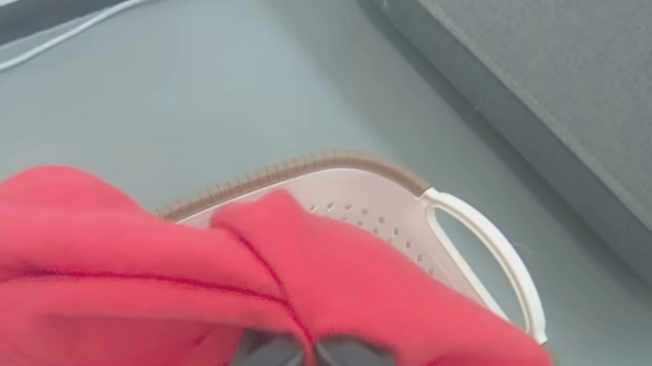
From the viewpoint of this photo, point (490, 124) is fifty-five centimetres away.
Point (12, 38) is at a depth of fifty-three centimetres.
When point (360, 111) and point (599, 46) are compared by distance to the camera, the closer is point (599, 46).
Between point (268, 63) and point (627, 98), the one lying at greater depth is point (268, 63).
Seen from the camera, point (384, 82) lies at a depth of fifty-six centimetres.
The distance separating point (599, 46) and point (12, 38) is roughly fifty-two centimetres.
